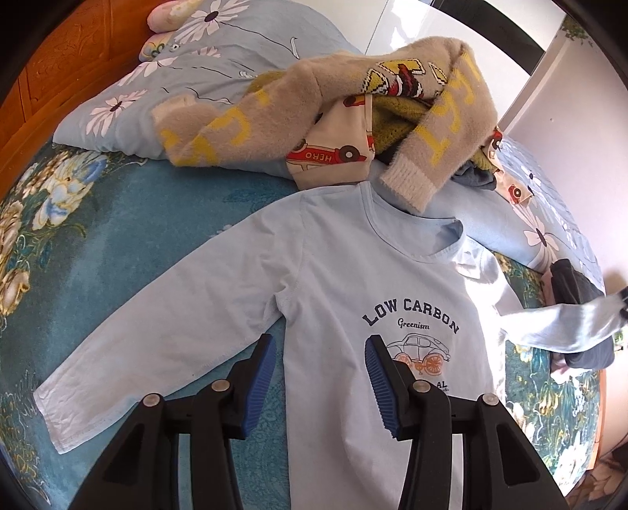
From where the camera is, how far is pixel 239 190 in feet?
0.99

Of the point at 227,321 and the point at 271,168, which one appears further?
the point at 271,168

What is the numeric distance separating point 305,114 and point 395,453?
0.40m

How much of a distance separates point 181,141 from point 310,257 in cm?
23.9

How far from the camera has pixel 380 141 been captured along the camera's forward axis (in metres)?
0.29

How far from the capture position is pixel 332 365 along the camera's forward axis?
0.701 feet

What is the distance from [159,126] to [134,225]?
152mm

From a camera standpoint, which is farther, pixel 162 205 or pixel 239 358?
pixel 162 205

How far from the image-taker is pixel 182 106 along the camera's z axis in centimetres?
25.2

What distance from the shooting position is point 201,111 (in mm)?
248

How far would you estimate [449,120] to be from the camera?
0.852 feet

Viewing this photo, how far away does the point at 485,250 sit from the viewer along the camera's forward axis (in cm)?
33.4

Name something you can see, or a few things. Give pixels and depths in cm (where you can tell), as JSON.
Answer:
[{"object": "beige fuzzy sweater", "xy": [314, 102], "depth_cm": 24.4}, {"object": "wooden headboard", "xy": [47, 79]}, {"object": "teal floral bedsheet", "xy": [118, 220], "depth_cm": 23.8}, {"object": "pale blue daisy quilt", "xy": [177, 79]}, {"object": "light blue long-sleeved shirt", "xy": [353, 275], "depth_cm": 27.1}]

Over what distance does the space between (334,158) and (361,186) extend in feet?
0.17

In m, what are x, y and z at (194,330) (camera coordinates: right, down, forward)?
(-0.119, 0.055, 0.210)

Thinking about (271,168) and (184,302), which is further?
(271,168)

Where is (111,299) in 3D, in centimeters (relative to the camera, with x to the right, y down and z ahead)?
(-23.0, 2.8, 19.6)

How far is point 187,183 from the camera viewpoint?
0.944ft
